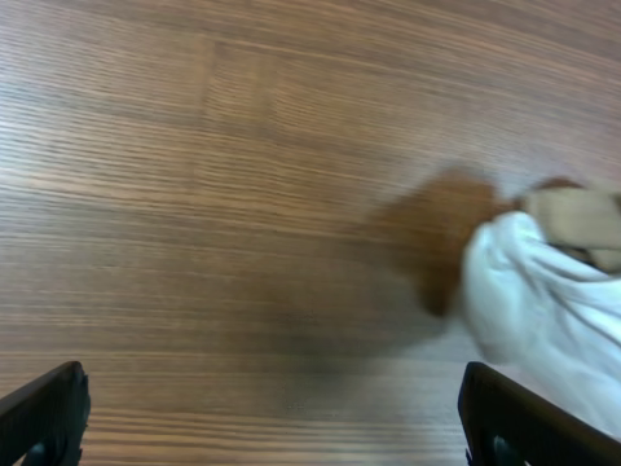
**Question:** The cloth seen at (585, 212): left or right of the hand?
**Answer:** right

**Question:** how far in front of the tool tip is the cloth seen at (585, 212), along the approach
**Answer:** 191 mm

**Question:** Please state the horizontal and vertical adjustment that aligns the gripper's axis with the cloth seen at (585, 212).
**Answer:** right: 210 mm, down: 39 mm

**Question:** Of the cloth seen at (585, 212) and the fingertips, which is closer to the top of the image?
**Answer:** the cloth seen at (585, 212)

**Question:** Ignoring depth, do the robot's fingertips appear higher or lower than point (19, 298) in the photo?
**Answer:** lower

